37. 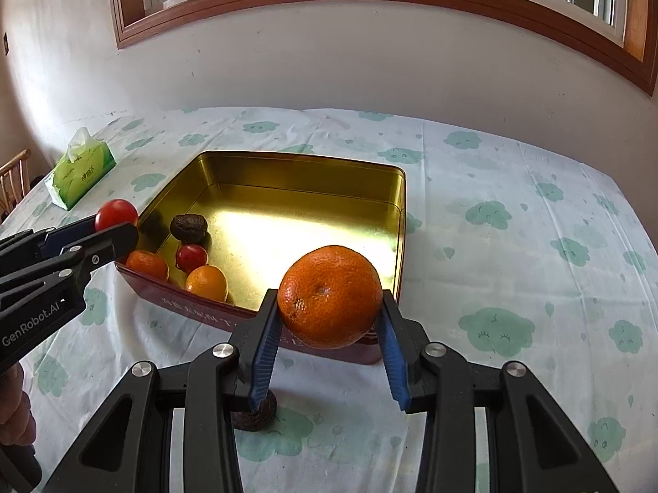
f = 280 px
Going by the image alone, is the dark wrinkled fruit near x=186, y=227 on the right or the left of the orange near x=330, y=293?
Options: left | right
left

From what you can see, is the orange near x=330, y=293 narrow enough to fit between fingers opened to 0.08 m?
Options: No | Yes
Yes

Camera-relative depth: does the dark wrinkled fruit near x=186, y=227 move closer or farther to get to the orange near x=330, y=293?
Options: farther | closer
closer

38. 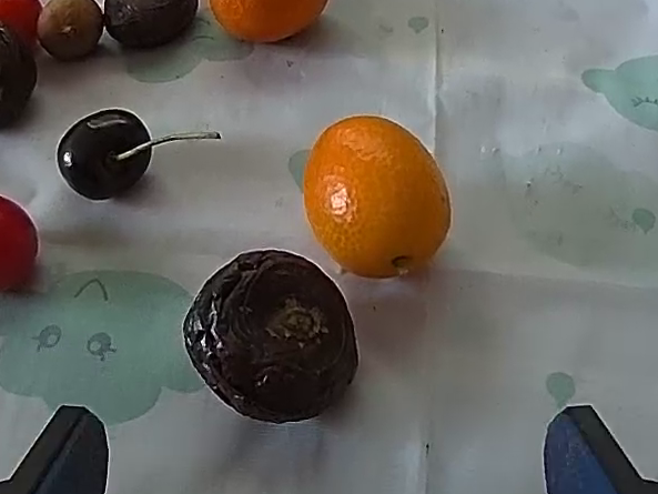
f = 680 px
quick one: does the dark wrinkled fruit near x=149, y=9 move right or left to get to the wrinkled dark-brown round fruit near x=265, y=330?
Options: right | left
right

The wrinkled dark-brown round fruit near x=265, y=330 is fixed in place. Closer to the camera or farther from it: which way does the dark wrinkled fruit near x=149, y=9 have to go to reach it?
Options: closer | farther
closer

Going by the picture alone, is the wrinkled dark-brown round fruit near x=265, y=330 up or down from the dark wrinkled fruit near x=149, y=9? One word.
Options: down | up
down

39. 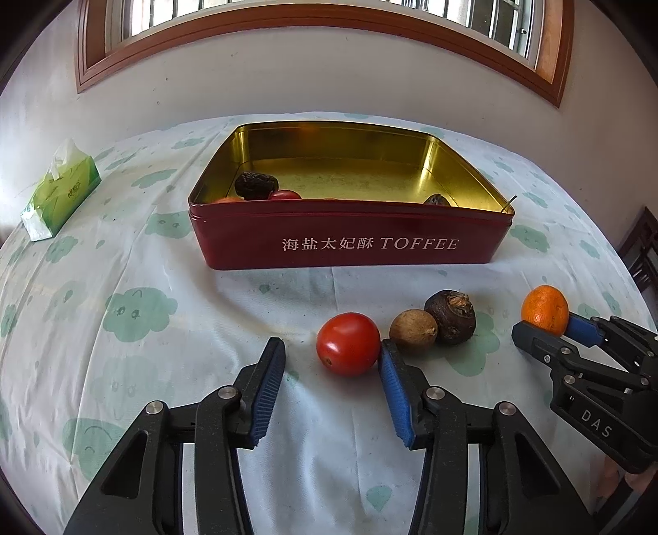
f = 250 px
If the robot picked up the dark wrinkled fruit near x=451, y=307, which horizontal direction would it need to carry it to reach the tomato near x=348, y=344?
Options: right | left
left

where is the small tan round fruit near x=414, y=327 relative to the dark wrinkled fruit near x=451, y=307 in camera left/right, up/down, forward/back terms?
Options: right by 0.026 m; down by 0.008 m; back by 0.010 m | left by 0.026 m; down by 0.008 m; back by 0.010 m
left by 0.026 m; down by 0.008 m; back by 0.010 m

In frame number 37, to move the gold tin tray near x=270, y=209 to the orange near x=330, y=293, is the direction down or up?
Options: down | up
down

